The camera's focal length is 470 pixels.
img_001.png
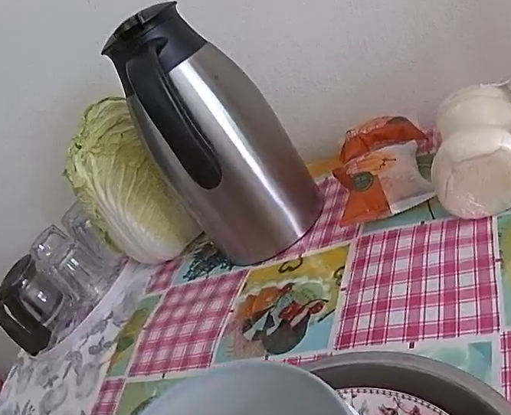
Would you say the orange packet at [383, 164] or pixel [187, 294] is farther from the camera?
Pixel [187, 294]

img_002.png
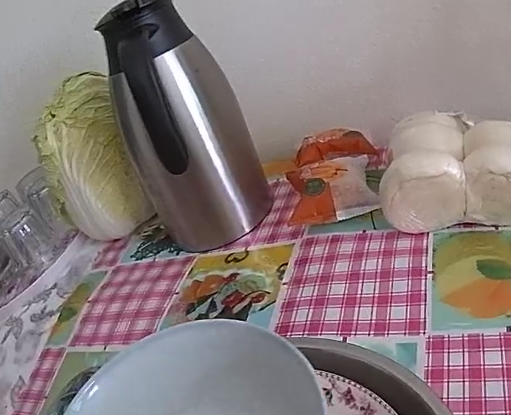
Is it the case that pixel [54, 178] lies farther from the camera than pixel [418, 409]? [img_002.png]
Yes

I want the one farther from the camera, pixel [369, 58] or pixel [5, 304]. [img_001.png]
Pixel [5, 304]

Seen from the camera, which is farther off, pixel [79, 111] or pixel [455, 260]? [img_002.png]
Pixel [79, 111]

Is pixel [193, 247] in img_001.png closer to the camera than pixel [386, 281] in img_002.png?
No

